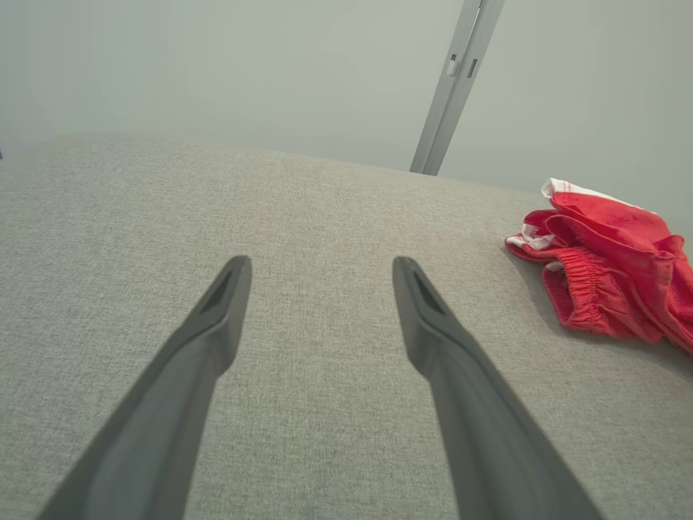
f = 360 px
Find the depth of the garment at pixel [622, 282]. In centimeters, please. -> Roughly 26.7 centimeters
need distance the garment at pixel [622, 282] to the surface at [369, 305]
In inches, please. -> Roughly 7.3 inches
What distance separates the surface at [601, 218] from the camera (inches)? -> Roughly 11.4 inches
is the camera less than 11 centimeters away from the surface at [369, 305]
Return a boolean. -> False
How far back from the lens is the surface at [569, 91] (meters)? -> Roughly 0.723 meters
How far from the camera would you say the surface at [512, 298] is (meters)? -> Roughly 0.290 meters
